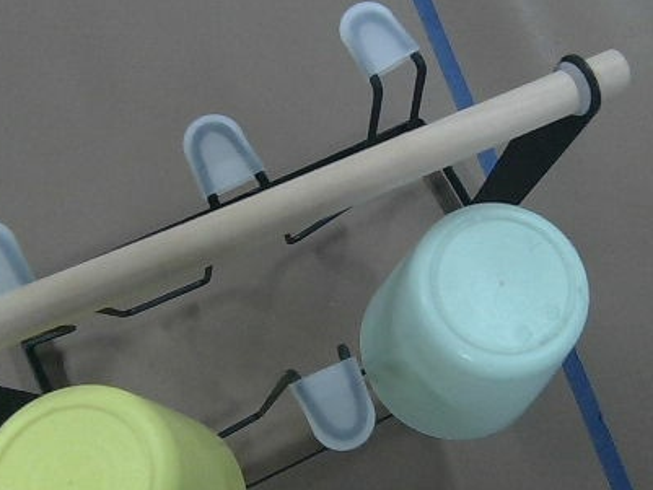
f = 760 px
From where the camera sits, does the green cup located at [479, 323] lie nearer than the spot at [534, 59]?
yes
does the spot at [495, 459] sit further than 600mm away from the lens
no
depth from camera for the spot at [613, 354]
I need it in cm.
38.2cm
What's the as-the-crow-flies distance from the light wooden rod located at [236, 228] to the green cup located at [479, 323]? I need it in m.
0.079m
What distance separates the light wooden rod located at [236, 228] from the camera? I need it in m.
0.211m
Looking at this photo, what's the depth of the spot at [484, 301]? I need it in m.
0.229m
